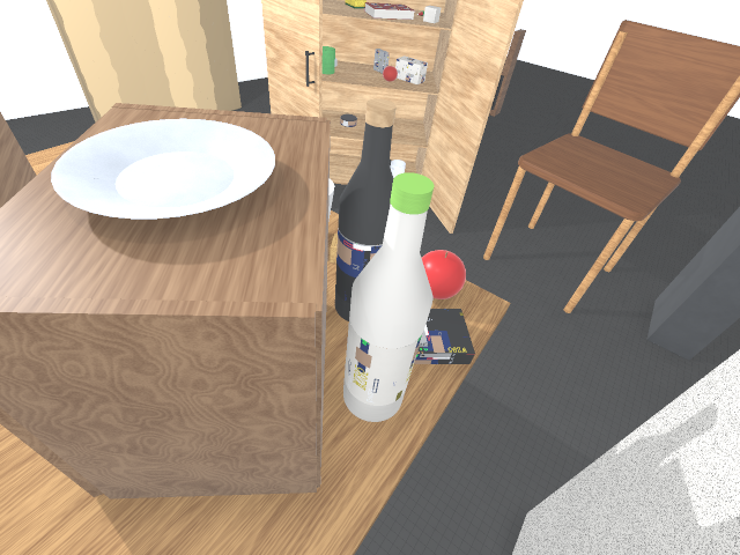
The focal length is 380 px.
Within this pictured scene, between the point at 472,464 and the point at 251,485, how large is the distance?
2.681ft

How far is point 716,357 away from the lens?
1.375 metres

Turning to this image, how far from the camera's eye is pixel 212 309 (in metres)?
0.200

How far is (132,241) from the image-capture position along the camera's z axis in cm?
23.3

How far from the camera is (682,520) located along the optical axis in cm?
40.1

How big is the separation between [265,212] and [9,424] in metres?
0.234

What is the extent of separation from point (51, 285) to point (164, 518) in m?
0.286

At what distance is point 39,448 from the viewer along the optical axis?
0.297 meters

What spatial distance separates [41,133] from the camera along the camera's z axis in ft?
6.803

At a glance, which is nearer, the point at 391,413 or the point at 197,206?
the point at 197,206

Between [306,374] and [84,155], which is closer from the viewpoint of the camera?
[306,374]

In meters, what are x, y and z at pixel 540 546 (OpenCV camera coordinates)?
(0.332, 0.523, 0.746)

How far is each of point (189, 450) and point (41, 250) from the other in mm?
184

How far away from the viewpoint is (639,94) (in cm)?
133.5

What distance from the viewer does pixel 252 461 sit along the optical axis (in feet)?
1.094

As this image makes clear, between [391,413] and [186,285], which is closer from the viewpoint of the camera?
[186,285]

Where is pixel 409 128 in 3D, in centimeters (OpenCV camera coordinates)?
(20.4, -76.0, 196.2)
